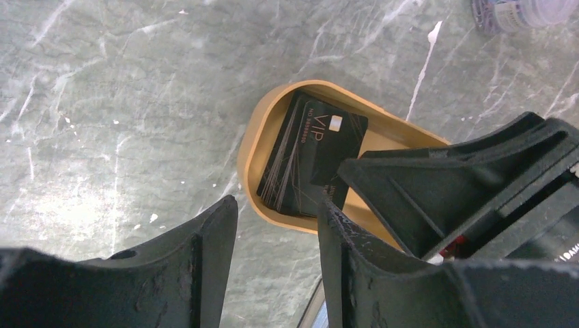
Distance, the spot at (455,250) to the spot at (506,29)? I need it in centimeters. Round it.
Approximately 21 cm
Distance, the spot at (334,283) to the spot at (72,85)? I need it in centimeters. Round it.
Approximately 19 cm
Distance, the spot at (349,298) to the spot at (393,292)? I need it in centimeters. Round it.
Approximately 3 cm
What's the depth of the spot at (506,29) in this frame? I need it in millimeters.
Approximately 256 mm
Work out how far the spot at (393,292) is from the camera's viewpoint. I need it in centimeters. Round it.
Approximately 5 cm
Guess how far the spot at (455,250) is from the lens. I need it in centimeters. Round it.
Approximately 17 cm
